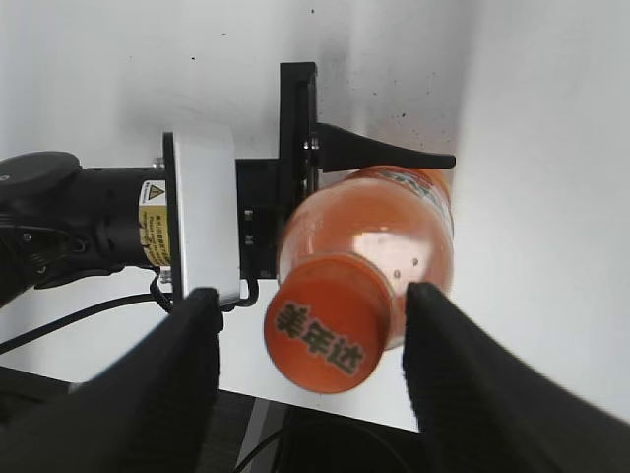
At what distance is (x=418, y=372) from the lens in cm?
10.7

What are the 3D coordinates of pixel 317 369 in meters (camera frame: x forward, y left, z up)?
(0.103, 0.000, -0.032)

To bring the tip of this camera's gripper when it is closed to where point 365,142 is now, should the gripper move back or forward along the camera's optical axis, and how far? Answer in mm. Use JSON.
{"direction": "forward", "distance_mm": 98}

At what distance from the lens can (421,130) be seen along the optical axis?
12.63 inches

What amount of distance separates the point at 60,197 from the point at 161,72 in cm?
15.6

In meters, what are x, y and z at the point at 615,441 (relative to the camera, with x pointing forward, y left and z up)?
(0.060, -0.037, -0.028)

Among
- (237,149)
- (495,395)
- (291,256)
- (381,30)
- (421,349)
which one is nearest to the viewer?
(495,395)

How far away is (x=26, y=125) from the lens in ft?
1.305

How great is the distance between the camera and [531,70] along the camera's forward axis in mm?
296

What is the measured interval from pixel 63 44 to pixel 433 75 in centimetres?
27.7

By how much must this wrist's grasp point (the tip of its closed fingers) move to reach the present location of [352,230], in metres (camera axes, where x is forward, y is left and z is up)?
(0.005, -0.010, 0.022)

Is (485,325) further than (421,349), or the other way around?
(485,325)

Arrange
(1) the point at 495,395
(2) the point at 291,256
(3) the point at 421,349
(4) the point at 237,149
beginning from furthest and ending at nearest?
(4) the point at 237,149
(2) the point at 291,256
(3) the point at 421,349
(1) the point at 495,395

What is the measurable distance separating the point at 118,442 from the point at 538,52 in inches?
12.09

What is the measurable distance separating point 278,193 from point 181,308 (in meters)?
0.120

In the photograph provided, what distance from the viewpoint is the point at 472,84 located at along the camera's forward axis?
1.004 ft

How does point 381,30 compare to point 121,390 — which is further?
point 381,30

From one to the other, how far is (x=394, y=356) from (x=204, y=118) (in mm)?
226

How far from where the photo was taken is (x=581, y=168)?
0.303 m

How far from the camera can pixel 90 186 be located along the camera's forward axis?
237 mm

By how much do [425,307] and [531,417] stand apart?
0.037m

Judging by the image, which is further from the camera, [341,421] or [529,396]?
[341,421]

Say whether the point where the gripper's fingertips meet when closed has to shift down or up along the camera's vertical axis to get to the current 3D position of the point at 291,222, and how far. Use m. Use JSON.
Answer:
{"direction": "up", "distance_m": 0.024}

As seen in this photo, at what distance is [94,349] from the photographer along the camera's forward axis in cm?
43.2

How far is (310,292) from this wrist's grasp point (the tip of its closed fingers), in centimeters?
2.0

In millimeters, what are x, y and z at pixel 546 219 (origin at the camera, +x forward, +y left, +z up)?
(316, -149, -1)

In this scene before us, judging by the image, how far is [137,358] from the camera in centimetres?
8.4
